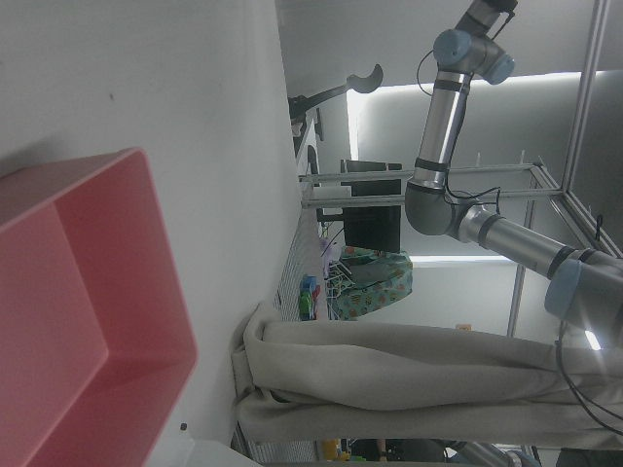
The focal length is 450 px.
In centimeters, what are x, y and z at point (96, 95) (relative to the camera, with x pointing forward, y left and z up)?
(49.1, 23.7, 14.8)

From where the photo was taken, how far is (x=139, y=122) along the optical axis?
0.579 metres

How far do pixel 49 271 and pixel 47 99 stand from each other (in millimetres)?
160

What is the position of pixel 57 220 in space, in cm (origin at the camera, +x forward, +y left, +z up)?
(42.4, 24.1, 1.0)

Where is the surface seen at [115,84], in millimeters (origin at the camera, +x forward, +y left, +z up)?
(527, 232, 173)

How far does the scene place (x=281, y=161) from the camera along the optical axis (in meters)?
1.383

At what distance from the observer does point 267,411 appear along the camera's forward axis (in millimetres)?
878

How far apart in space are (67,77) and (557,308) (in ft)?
2.826

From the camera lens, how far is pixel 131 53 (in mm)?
565

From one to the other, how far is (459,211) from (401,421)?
1.769 ft

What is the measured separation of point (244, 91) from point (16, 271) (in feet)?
2.460

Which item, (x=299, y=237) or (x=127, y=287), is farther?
(x=299, y=237)

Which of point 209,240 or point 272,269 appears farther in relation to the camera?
point 272,269

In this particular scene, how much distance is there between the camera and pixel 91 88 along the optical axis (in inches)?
18.96

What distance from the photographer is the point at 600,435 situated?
2.687 feet

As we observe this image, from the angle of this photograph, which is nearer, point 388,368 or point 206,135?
point 206,135

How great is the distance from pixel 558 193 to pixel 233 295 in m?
1.201

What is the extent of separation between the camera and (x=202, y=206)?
0.773m

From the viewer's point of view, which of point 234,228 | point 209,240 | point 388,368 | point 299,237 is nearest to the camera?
point 209,240

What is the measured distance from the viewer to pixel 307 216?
1.809 metres

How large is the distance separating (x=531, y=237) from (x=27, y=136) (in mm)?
997

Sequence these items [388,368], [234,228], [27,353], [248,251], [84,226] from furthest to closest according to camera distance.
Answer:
[248,251], [234,228], [388,368], [84,226], [27,353]

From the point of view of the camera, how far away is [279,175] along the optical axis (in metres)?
1.347
